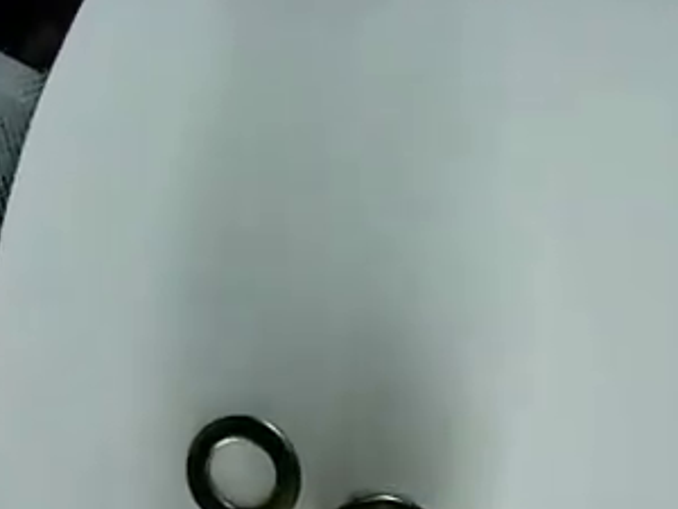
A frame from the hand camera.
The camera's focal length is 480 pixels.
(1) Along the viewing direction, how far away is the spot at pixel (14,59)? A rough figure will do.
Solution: Looks like 17 cm.
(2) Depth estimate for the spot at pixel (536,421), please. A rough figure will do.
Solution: The spot at pixel (536,421) sits about 13 cm away.
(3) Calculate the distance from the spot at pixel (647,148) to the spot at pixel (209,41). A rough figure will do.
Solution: Around 17 cm, point to point.
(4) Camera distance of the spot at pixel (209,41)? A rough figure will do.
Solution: It's about 18 cm away.
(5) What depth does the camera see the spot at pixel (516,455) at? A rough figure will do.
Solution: The camera is 13 cm from the spot at pixel (516,455).
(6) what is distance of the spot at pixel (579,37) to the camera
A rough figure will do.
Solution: Close to 17 cm.
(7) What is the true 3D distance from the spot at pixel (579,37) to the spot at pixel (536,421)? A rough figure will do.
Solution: Somewhere around 15 cm.
